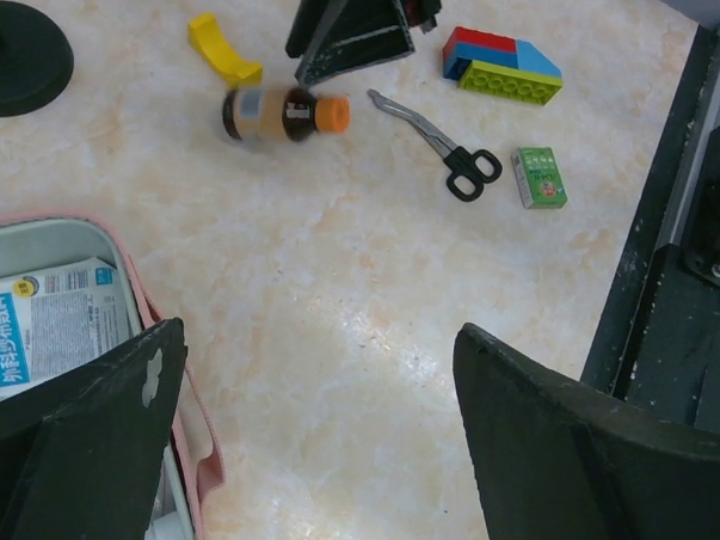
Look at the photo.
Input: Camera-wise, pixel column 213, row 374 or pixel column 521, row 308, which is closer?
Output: pixel column 213, row 374
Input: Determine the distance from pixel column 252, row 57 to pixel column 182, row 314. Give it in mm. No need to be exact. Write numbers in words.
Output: two hundred fifty-five millimetres
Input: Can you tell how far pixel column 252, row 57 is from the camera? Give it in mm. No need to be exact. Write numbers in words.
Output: four hundred seventy-eight millimetres
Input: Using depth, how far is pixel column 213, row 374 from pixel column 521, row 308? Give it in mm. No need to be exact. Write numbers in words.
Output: two hundred sixty-eight millimetres
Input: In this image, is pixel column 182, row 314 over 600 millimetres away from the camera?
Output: no
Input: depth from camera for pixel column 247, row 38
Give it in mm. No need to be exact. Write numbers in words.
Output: four hundred eighty-four millimetres
